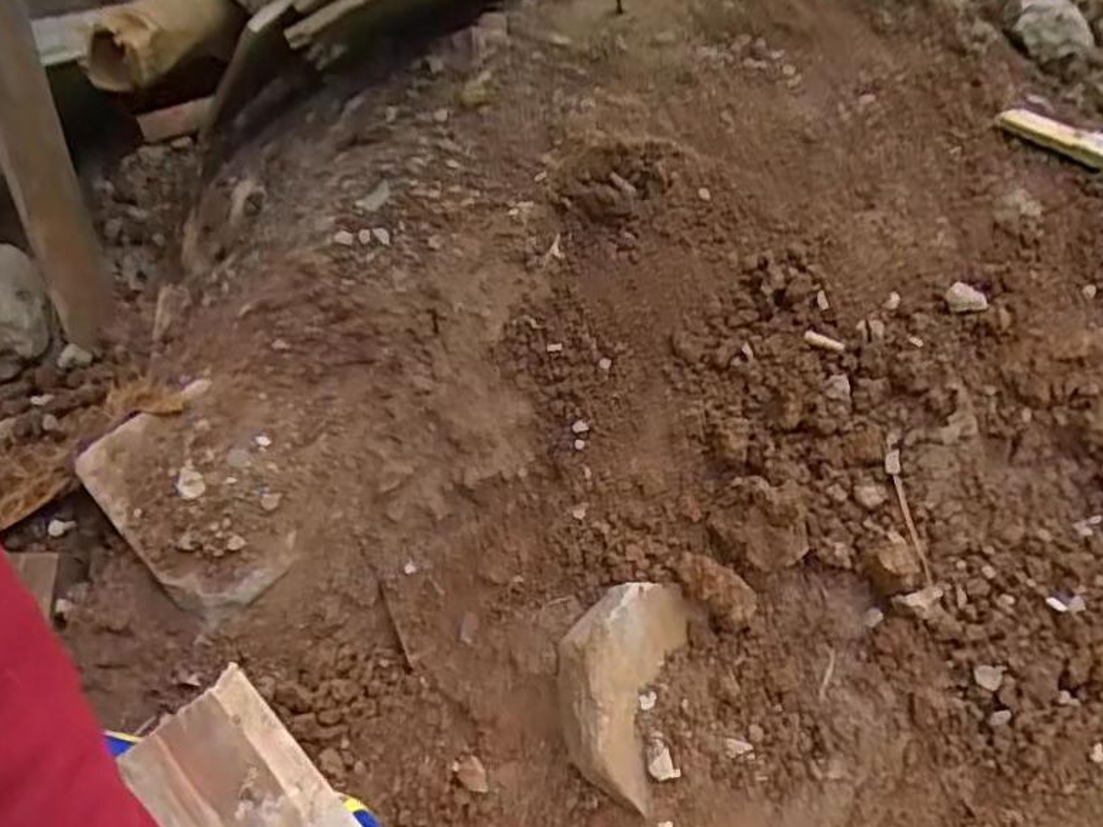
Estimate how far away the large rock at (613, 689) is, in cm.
56.7
